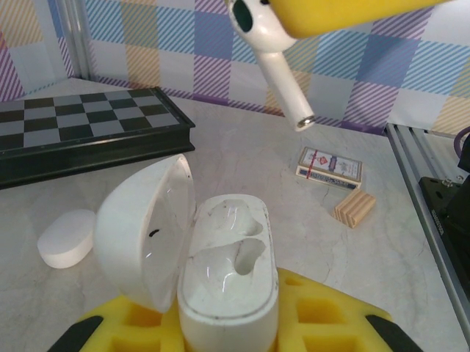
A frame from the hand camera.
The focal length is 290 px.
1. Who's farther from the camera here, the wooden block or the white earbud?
the wooden block
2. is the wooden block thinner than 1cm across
no
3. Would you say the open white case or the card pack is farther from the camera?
the card pack
